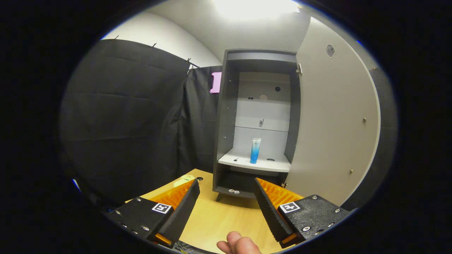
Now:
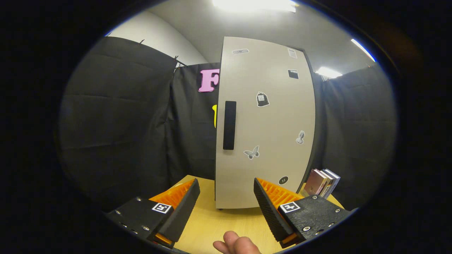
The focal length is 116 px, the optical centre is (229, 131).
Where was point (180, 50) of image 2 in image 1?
[194, 53]
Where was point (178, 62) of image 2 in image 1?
[191, 64]
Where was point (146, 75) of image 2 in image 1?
[160, 76]
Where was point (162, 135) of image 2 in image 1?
[174, 131]
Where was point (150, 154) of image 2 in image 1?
[162, 148]
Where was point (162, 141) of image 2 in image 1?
[175, 137]
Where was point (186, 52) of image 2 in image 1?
[200, 54]
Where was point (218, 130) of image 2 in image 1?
moved
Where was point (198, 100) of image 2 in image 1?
[209, 101]
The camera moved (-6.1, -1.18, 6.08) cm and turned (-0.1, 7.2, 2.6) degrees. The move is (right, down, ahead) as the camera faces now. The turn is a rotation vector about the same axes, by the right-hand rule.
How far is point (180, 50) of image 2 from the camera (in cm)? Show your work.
In image 1: (194, 53)
Lens distortion: too large to triangulate
Estimated depth ~ 120.6 cm
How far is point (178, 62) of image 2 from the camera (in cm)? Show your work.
In image 1: (191, 64)
Lens distortion: too large to triangulate
Estimated depth ~ 105.5 cm
